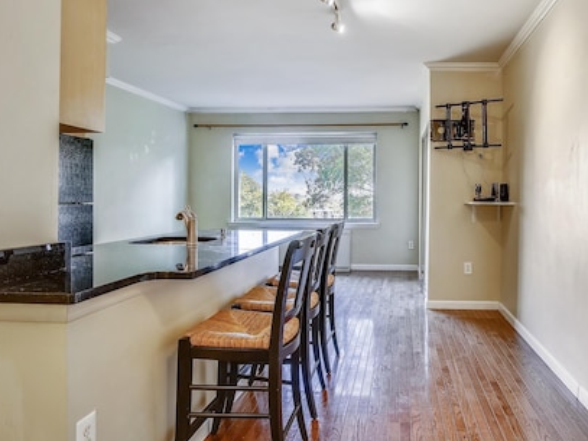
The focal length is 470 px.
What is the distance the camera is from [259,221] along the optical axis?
294 inches

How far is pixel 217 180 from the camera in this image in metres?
7.52

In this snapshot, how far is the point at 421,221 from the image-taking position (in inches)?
266

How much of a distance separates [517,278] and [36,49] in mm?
3602

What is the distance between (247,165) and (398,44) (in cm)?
392

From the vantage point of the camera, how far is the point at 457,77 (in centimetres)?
444

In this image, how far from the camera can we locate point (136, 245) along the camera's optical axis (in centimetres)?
266

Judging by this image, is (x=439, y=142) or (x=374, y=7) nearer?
(x=374, y=7)

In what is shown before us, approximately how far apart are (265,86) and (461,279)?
10.7 ft

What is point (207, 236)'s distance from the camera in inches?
129

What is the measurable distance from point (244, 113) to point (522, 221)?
483 centimetres

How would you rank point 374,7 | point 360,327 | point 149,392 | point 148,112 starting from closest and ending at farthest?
point 149,392
point 374,7
point 360,327
point 148,112

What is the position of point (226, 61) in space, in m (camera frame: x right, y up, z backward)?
(-0.65, 1.58, -4.80)

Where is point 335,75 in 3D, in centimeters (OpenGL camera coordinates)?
(48, 161, -519)

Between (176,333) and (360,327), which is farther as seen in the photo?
(360,327)

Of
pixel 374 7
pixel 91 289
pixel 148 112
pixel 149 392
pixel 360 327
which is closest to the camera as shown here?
pixel 91 289

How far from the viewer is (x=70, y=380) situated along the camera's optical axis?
4.36ft

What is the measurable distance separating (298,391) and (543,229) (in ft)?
6.82

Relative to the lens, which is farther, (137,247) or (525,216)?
(525,216)

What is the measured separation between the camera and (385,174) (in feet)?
22.9

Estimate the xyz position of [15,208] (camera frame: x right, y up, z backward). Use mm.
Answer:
(-811, 36, -1523)

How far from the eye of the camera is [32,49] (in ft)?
5.21

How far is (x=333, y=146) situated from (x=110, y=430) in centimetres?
605
